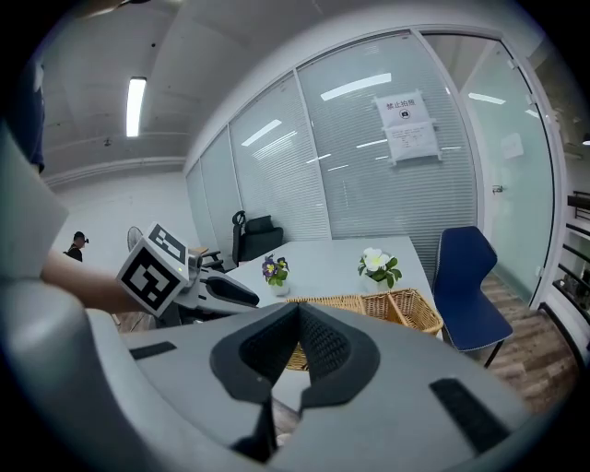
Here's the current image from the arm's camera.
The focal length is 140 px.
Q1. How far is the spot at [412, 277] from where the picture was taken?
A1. Its depth is about 15.9 inches.

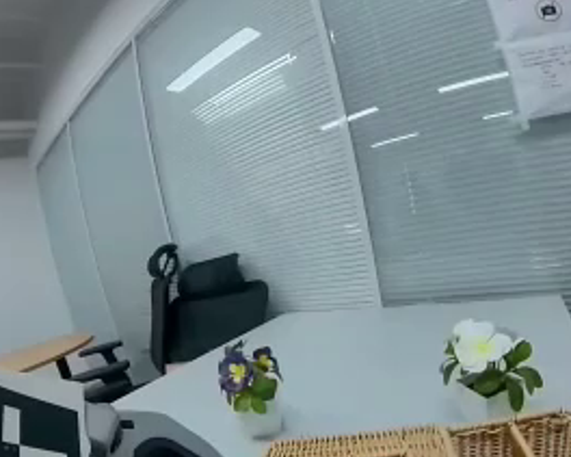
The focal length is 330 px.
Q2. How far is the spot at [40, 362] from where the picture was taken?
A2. Its depth is about 60.4 inches.

